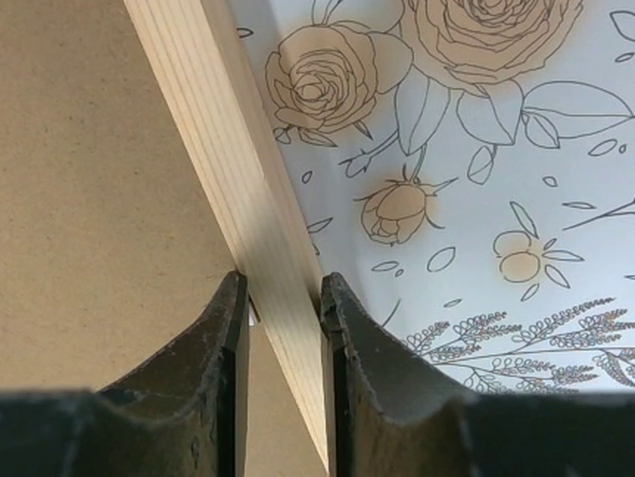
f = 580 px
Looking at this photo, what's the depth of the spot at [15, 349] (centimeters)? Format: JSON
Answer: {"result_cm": 18.6}
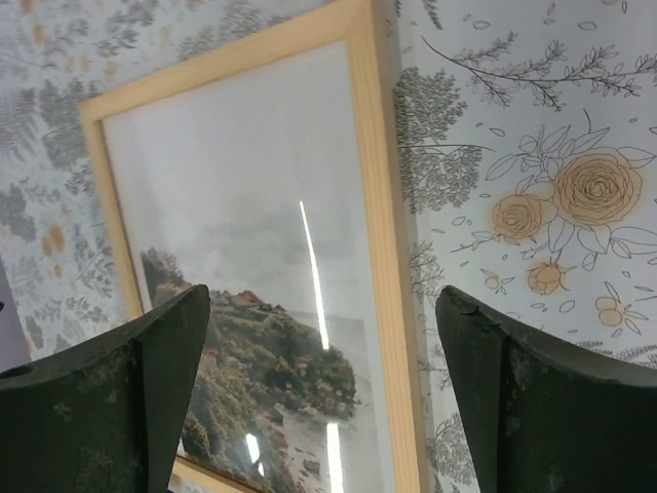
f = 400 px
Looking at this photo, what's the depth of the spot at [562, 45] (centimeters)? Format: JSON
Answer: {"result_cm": 20.5}
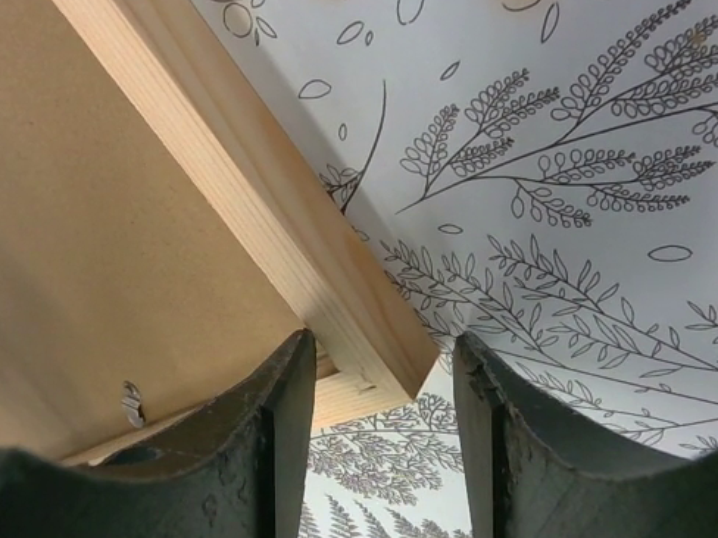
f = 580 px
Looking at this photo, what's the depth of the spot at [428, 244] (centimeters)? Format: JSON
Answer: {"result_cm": 14.0}
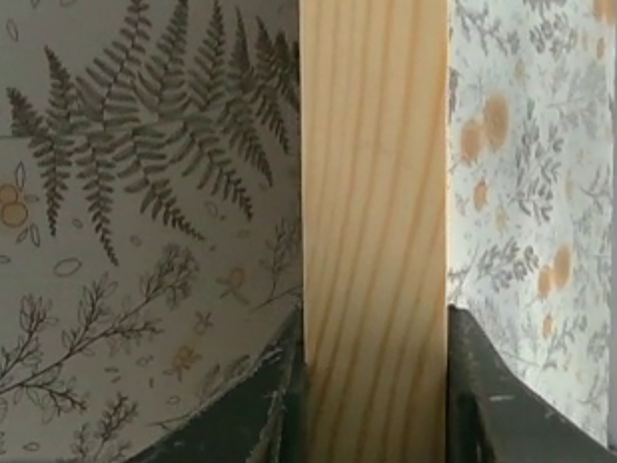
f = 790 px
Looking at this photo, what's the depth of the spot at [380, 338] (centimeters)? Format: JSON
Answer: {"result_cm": 10.8}
